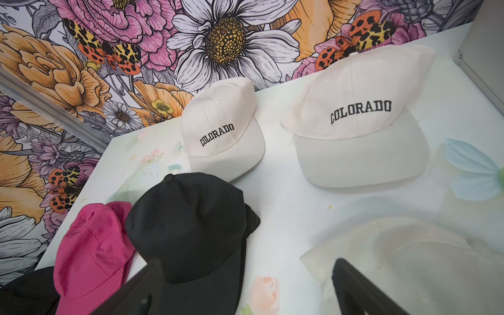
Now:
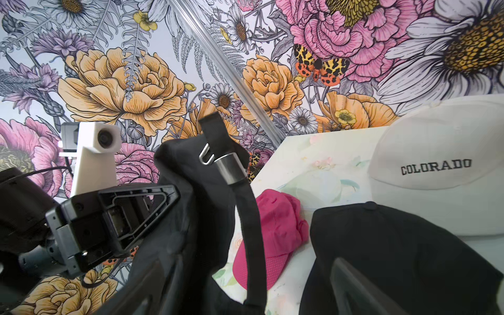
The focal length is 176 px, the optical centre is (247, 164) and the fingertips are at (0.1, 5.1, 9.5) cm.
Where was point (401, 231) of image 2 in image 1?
[189, 189]
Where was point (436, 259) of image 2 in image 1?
[210, 199]
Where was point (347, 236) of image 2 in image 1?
[150, 215]
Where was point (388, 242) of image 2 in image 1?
[180, 202]
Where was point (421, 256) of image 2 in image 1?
[201, 202]
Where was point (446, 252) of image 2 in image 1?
[215, 192]
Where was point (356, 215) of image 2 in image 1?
[158, 191]
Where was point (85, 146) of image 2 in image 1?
out of view
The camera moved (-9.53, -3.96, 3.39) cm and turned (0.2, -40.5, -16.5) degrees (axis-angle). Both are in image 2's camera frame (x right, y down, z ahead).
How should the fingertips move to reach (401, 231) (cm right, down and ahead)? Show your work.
Same point in image 1: (189, 189)
Lens distortion: small
Corrected for the turn = (189, 189) rotated by (-0.2, 40.5, 16.5) degrees = (312, 191)
Parallax in x = 312 - 401 = -89 px
Pixels from centre = 312 - 247 = 65 px
Depth = (focal length · move right - pixels from centre · move ahead) / parallax = (176 · (-9.53) - 65 · 3.39) / (-89) = (-1677.28 - 220.35) / (-89) = -1897.63 / (-89) = 21.3 cm
Right of the camera ≈ 18.7 cm
Down from the camera ≈ 7.6 cm
Offset = (right, down, depth) - fingertips = (18.7, 7.6, 21.3) - (0.1, 5.1, 9.5) = (18.6, 2.5, 11.8) cm
Would closing now pinch that exact spot? no
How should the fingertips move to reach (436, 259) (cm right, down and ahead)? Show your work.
Same point in image 1: (210, 199)
Lens distortion: small
Corrected for the turn = (210, 199) rotated by (-0.2, 40.5, 16.5) degrees = (331, 209)
Parallax in x = 331 - 436 = -105 px
Pixels from centre = 331 - 247 = 84 px
Depth = (focal length · move right - pixels from centre · move ahead) / parallax = (176 · (-9.53) - 84 · 3.39) / (-105) = (-1677.28 - 284.76) / (-105) = -1962.04 / (-105) = 18.7 cm
Right of the camera ≈ 20.2 cm
Down from the camera ≈ 9.4 cm
Offset = (right, down, depth) - fingertips = (20.2, 9.4, 18.7) - (0.1, 5.1, 9.5) = (20.1, 4.3, 9.2) cm
Would closing now pinch that exact spot? no
